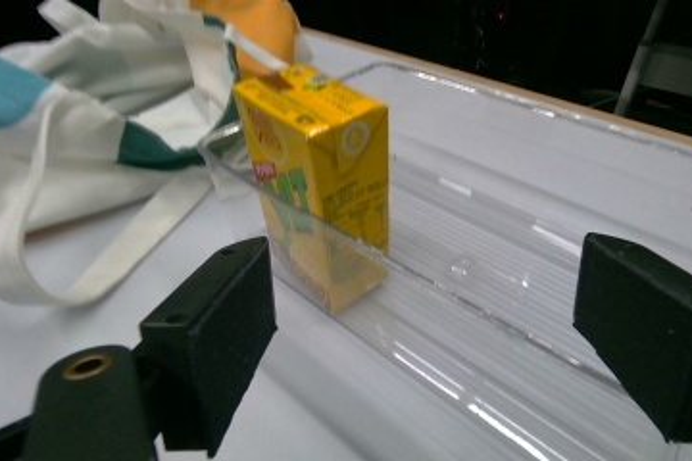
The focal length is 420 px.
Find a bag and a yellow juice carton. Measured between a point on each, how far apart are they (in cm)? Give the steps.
Bag: pixel (125, 137), depth ≈ 27.4 cm
Yellow juice carton: pixel (314, 123), depth ≈ 16.0 cm
Offset across the image ≈ 14.7 cm
Depth offset = 27.4 - 16.0 = 11.4 cm
Distance = √(offset across the image² + depth offset²) = √(14.7² + 11.4²) = 18.6 cm
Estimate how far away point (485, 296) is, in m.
0.246
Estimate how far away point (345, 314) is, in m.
0.220
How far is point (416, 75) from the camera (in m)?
0.297
